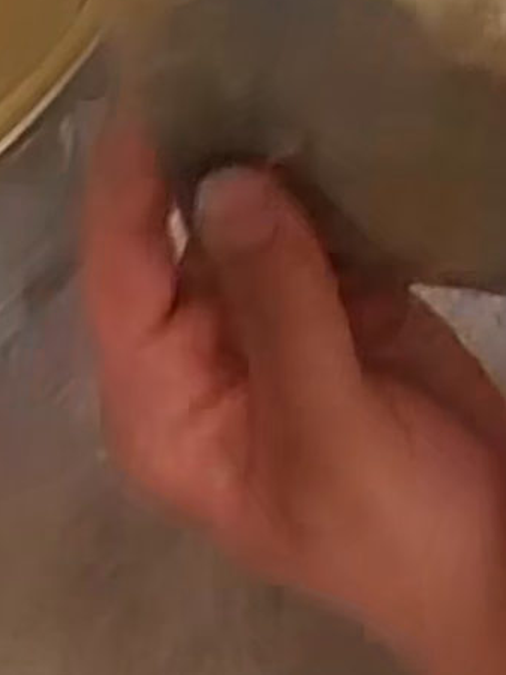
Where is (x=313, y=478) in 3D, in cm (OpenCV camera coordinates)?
(1.2, 2.7, 21.7)

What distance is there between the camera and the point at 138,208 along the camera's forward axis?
0.721ft

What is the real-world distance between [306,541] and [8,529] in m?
0.649

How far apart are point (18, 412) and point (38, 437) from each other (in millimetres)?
23

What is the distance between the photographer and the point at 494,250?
0.745 ft

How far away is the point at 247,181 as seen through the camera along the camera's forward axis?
0.215 m

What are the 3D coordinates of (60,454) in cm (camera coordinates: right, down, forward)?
(-13.8, 8.2, 82.4)

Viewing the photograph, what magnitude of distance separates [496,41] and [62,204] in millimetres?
342

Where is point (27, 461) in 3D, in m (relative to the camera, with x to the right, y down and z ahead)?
(-0.162, 0.087, 0.826)

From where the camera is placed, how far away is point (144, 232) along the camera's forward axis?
22.2 centimetres

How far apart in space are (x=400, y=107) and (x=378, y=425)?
0.065m

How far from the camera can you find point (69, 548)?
2.693ft

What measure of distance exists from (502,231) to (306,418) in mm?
57

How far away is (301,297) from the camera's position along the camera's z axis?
0.714 feet

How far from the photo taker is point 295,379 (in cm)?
21.8

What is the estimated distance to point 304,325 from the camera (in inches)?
8.59

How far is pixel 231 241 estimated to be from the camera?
8.52 inches
